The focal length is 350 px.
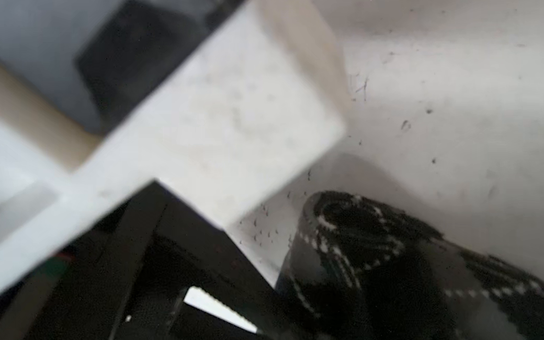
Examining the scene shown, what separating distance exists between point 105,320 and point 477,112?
0.373 ft

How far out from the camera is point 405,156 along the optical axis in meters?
0.121

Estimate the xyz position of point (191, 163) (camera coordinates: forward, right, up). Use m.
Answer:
(0.048, -0.010, 0.001)

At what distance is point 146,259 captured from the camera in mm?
103

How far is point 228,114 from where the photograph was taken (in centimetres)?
4.4

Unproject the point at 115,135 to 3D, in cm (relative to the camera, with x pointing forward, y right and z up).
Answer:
(4.6, -1.9, 0.4)

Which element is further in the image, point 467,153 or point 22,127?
point 467,153

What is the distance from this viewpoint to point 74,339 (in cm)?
7.7

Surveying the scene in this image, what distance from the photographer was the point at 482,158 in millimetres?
104

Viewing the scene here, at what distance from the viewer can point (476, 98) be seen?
10.5cm

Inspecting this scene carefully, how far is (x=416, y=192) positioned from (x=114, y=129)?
4.00 inches

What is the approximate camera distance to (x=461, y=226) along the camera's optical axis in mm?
109

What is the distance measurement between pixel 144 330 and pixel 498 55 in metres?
0.120

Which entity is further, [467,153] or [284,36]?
[467,153]

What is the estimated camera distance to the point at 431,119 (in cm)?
11.4

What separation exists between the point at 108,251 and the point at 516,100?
119 mm

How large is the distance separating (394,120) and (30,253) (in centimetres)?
10.8

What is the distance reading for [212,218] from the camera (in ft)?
0.172

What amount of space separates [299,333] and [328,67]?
0.306ft

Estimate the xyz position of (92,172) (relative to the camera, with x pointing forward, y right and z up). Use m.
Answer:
(0.048, -0.023, 0.000)
